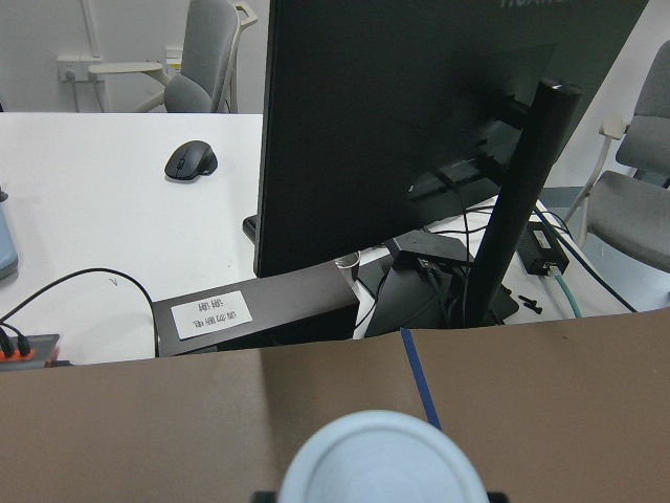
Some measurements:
What depth would a depth sensor at the camera report for the spot at (600, 180) in m? Answer in JSON.

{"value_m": 1.616}

Work out how far the spot at (249, 367) is from the spot at (620, 365). In m, please. Answer in JSON.

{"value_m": 0.382}

Is the distance from the camera to the spot at (620, 365) smaller than the distance from the camera to the spot at (647, 485)? Answer in JSON.

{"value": false}

How far is the spot at (337, 73) from me, looking through this camera in m? Answer in JSON.

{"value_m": 0.371}

What is the true 3D distance from the spot at (337, 73) to the spot at (647, 485) in m? Answer in JSON.

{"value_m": 0.430}

Tell me the distance from the viewpoint to the spot at (134, 406). In m, please. Answer in JSON.

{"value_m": 0.415}

What is the direct line distance between the spot at (619, 158) and the spot at (600, 180) in m? Answer in JSON.

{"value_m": 0.133}

So how far away from us is the spot at (619, 158) in this picture in m? Answer in JSON.

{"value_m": 1.665}

